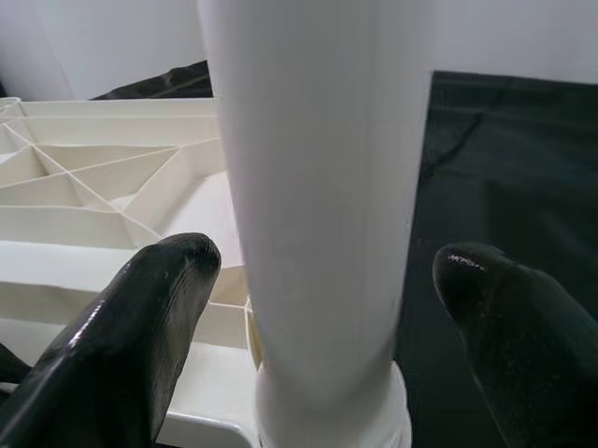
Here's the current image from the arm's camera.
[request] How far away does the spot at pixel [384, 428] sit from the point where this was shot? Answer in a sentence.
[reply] The spot at pixel [384, 428] sits about 8.5 cm away.
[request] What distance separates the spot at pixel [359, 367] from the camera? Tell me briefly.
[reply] 7.0 cm, roughly.
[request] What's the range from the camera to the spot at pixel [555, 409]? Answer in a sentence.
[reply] It's about 6.0 cm away.
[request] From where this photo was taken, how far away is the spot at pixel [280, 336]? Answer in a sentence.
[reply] I'd say 6.9 cm.
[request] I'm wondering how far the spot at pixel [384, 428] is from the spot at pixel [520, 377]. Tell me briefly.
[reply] Approximately 3.4 cm.
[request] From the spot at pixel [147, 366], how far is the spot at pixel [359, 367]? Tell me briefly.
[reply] Looks like 3.7 cm.
